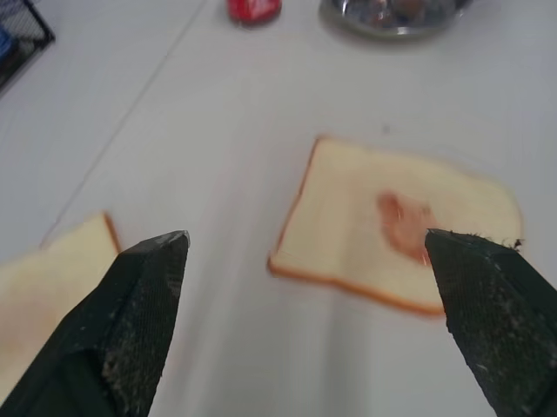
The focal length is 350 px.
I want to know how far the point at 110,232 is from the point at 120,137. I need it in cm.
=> 10.0 centimetres
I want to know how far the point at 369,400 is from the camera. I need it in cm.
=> 18.5 centimetres
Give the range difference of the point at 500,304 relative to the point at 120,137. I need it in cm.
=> -23.8 centimetres
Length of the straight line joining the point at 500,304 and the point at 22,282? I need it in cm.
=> 27.7 centimetres
